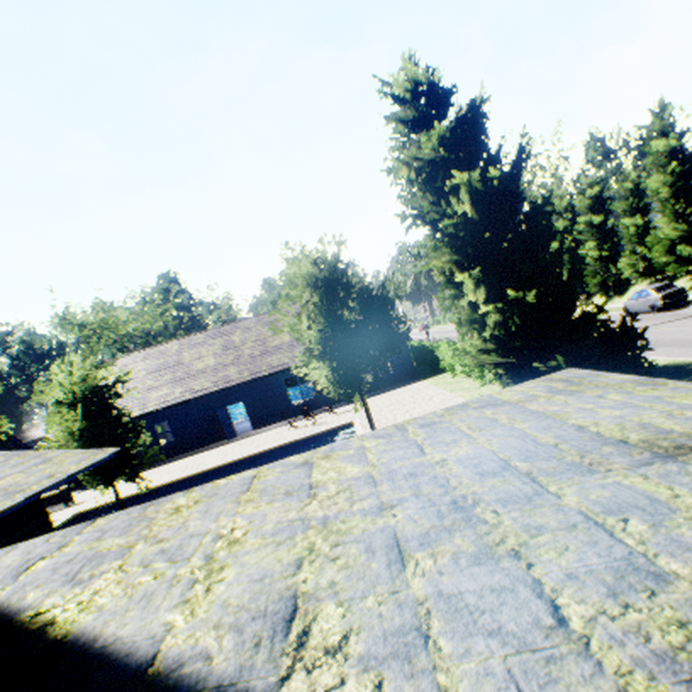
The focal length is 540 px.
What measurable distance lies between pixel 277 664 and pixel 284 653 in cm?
4

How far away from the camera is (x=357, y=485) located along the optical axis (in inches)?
114

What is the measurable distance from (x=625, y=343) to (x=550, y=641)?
496 inches

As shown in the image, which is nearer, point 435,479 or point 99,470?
point 435,479

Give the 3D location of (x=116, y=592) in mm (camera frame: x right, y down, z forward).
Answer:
(-794, 864, 1927)

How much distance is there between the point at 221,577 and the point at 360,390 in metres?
17.5

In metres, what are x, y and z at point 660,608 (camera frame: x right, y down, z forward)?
(0.83, 0.69, 1.29)

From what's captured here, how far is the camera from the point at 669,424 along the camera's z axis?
3.33 m

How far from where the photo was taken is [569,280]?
12.5 metres

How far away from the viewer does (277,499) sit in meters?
2.84

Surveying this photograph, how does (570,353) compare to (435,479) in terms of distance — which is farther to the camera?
(570,353)

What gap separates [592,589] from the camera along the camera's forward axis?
56.6 inches

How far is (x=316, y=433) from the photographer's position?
28.3 meters

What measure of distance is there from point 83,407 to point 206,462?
1286 centimetres

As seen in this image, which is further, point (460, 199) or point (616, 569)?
point (460, 199)

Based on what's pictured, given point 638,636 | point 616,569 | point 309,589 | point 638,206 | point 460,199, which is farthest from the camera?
point 638,206

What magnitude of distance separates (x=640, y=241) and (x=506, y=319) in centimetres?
3471

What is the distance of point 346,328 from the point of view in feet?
59.5

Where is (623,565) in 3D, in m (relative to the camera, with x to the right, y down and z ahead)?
(0.86, 0.68, 1.55)

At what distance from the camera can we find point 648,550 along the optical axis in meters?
1.62

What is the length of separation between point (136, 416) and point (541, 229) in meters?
31.4

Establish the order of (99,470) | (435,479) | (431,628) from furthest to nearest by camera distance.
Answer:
(99,470) → (435,479) → (431,628)

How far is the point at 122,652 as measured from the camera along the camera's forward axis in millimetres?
1511
